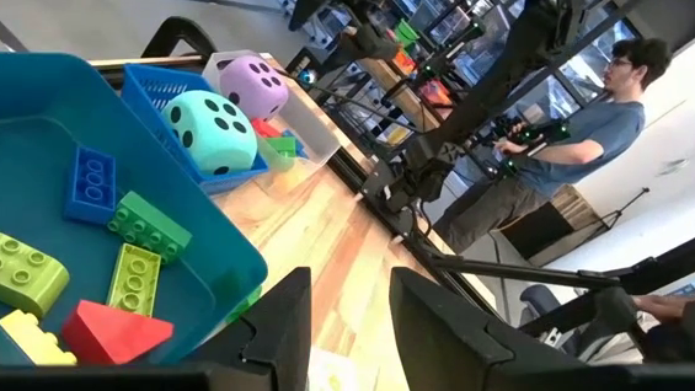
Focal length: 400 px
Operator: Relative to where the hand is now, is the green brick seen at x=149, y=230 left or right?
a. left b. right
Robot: a.
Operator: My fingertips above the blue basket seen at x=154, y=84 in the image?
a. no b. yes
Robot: a.
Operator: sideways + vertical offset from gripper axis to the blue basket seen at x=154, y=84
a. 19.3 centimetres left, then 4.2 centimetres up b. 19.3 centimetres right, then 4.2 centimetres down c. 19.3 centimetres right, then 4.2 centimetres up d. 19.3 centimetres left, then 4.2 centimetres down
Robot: a.
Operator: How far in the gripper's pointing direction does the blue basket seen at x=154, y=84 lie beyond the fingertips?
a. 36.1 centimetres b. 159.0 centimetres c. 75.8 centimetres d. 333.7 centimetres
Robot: a.
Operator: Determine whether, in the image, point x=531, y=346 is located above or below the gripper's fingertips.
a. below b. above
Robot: a.
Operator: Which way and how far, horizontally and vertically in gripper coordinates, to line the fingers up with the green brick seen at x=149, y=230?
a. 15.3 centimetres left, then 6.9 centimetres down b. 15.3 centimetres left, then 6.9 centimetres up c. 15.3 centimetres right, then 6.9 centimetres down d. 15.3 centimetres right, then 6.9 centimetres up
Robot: a.
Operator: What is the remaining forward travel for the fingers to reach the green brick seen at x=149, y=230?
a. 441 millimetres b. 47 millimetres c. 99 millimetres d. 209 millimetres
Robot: d.
